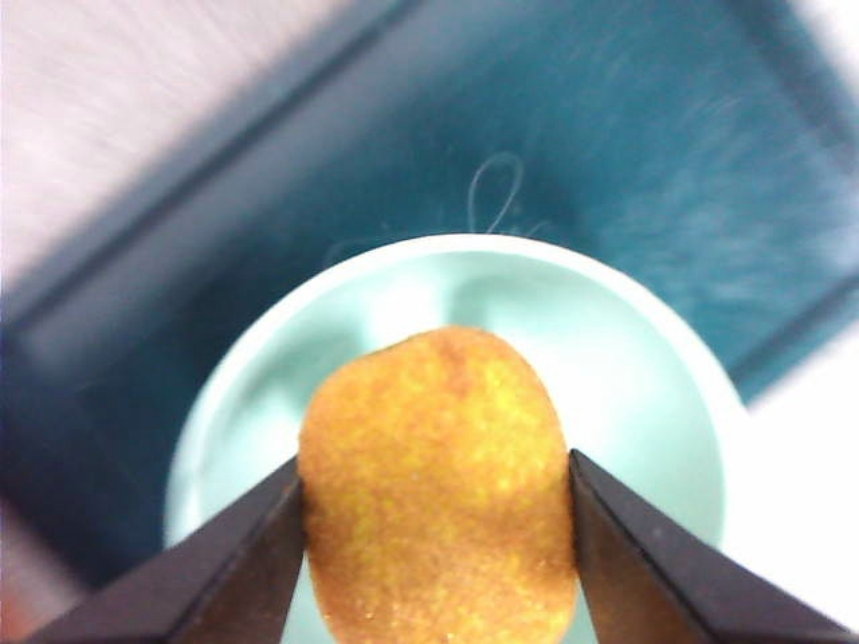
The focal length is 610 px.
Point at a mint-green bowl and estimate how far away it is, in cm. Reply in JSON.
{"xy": [646, 399], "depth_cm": 14.4}
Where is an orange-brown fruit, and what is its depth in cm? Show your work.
Pixel: (434, 470)
Edges: (304, 496), (568, 481)
Size in pixels = √((568 − 304)² + (496 − 481)²) = 264 px
True size ≈ 4.7 cm
Depth = focal length × true size / size in pixels = 610 × 4.7 / 264 = 10.9 cm
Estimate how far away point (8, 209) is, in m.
0.180
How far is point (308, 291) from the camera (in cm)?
12.5
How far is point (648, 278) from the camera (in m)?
0.184
